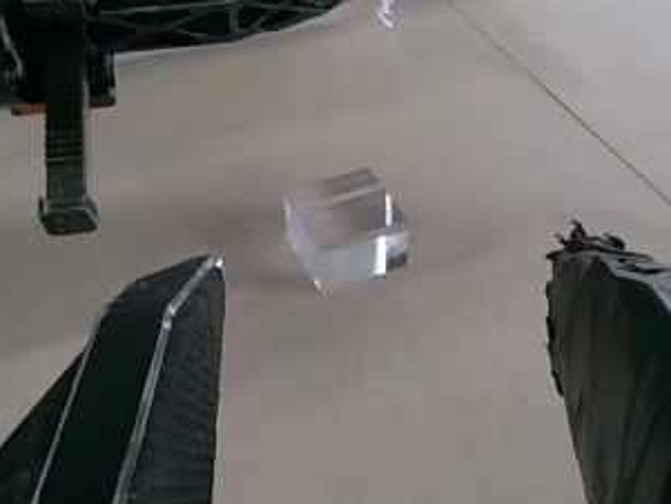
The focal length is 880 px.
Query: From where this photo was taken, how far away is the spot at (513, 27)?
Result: around 14.9 inches
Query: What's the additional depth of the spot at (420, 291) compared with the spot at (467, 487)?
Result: around 1.9 inches
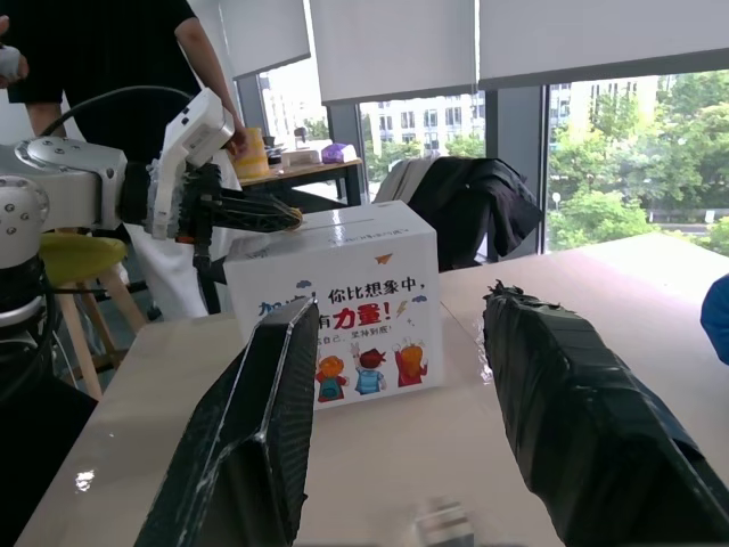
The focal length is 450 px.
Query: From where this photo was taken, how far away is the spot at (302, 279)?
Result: around 13.3 inches
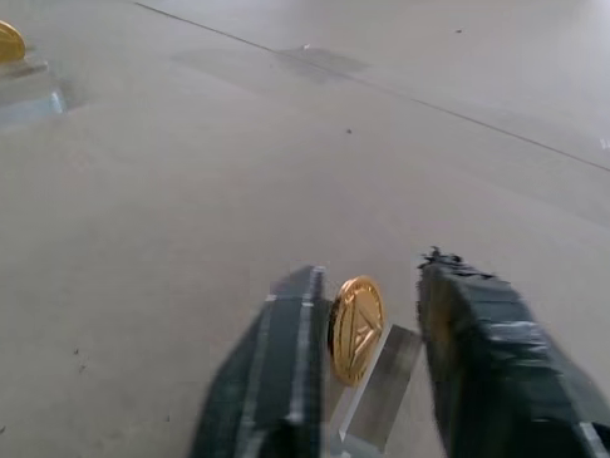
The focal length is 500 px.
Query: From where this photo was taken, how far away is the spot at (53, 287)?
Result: around 5.3 inches
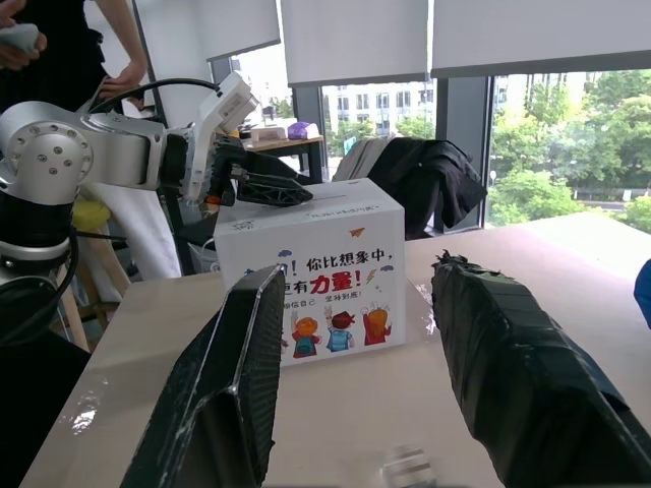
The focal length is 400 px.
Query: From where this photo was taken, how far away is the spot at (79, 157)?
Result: around 12.5 inches
